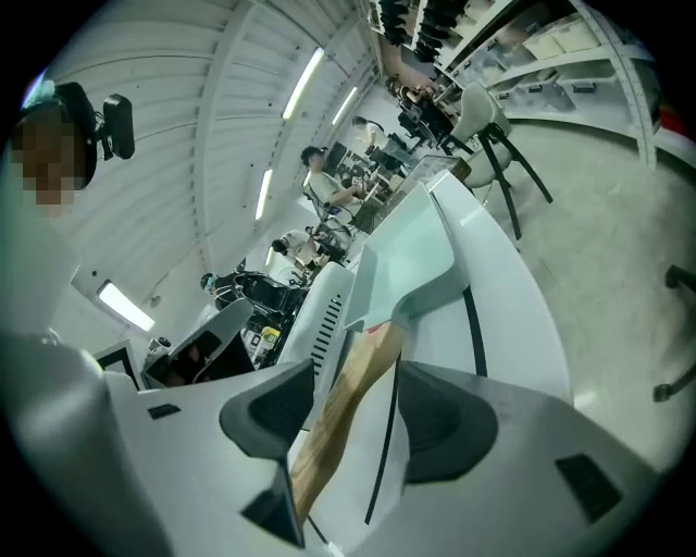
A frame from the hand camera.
### Does the point at x=457, y=174 sit beyond the 0.3 metres mark from the camera? Reply YES or NO.
YES.

### So how far away from us is the point at x=299, y=260 in this picture?
2.55 metres.

### Depth comparison between the point at x=317, y=188 and the point at x=197, y=260: which is farther?
The point at x=197, y=260.

### Tell me how far into the scene the point at x=251, y=178 sits, measured from the camera.
2.96 metres.

### What distance is the point at x=281, y=145 from the camera at?
2.94 metres.

### Please determine how far apart the point at x=251, y=178 and the point at x=231, y=164 are.
0.87 metres.

### If I'm looking through this camera, how far away is the point at x=231, y=164?
2.12 metres.

